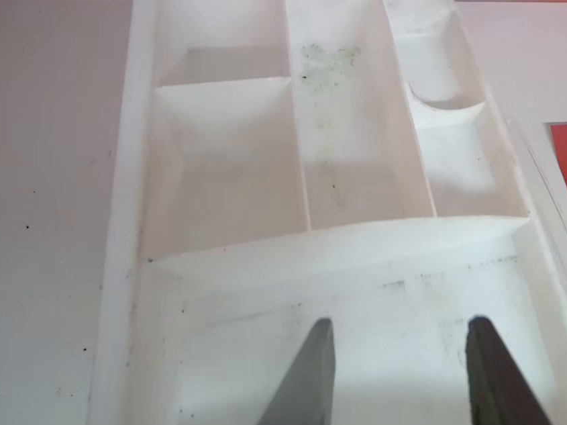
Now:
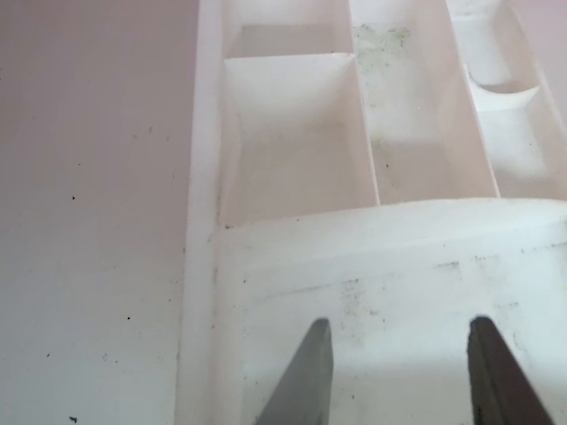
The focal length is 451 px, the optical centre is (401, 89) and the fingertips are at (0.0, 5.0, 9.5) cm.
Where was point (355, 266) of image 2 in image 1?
[298, 290]
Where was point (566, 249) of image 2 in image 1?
[513, 263]
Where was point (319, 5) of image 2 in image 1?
[263, 27]
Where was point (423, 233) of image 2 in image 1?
[366, 254]
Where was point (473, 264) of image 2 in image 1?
[419, 283]
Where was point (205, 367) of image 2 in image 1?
[118, 407]
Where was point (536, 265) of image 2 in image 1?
[482, 280]
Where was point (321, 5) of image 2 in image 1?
[265, 27]
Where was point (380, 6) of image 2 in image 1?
[328, 26]
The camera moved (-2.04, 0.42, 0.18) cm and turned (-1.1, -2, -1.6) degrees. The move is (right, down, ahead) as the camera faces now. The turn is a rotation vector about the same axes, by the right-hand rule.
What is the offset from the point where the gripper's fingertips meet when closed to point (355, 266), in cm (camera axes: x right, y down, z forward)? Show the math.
Same point in image 1: (298, 290)
Lens distortion: small
Corrected for the turn = (298, 290) rotated by (1.1, 2, 1.6) degrees = (310, 276)
Parallax in x = 310 - 355 = -45 px
Pixels from centre = 310 - 401 = -91 px
Depth = (focal length * move right - pixels from centre * move ahead) / parallax = (451 * (-2.04) - (-91) * 0.18) / (-45) = (-920.04 - (-16.38)) / (-45) = -903.66 / (-45) = 20.1 cm
Right of the camera ≈ -2.1 cm
Down from the camera ≈ 7.4 cm
From the fingertips = (right, down, depth) - fingertips = (-2.1, 7.4, 20.1) - (0.0, 5.0, 9.5) = (-2.1, 2.4, 10.6) cm
If I closed now, would that point be between the fingertips? no
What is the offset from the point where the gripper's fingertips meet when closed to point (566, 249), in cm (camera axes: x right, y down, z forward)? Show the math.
Same point in image 1: (513, 263)
Lens distortion: small
Corrected for the turn = (513, 263) rotated by (1.1, 2, 1.6) degrees = (524, 258)
Parallax in x = 524 - 566 = -42 px
Pixels from centre = 524 - 401 = 123 px
Depth = (focal length * move right - pixels from centre * move ahead) / parallax = (451 * (-2.04) - 123 * 0.18) / (-42) = (-920.04 - 22.14) / (-42) = -942.18 / (-42) = 22.4 cm
Right of the camera ≈ 8.2 cm
Down from the camera ≈ 7.4 cm
From the fingertips = (right, down, depth) - fingertips = (8.2, 7.4, 22.4) - (0.0, 5.0, 9.5) = (8.2, 2.4, 12.9) cm
If I closed now, would that point be between the fingertips? no
